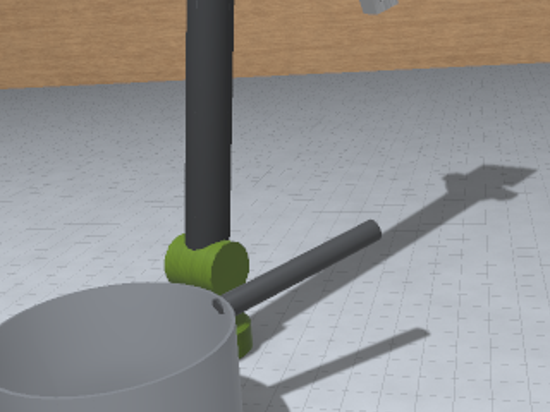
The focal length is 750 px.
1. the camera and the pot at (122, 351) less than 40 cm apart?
no
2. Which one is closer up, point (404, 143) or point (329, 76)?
point (404, 143)
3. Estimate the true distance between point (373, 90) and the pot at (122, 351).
193.4 cm
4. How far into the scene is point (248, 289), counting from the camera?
63.3 cm
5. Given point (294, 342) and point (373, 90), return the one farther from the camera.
point (373, 90)
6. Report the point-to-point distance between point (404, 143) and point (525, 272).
79.0 cm
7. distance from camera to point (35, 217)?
133.6 cm
